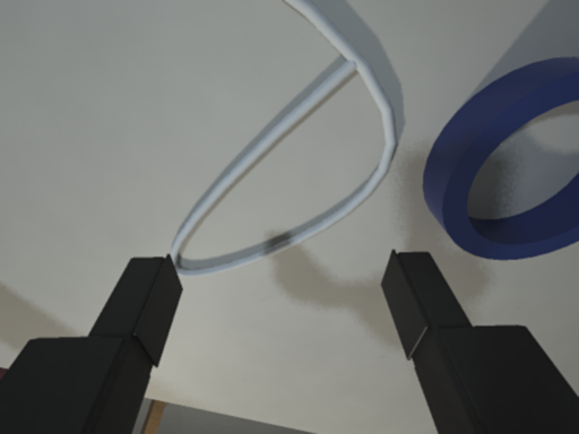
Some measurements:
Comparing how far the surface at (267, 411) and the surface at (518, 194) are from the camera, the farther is the surface at (267, 411).
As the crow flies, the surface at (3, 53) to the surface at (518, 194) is 26.5cm.
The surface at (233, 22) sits 11.4cm from the camera.
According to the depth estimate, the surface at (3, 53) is 11.9cm from the camera.
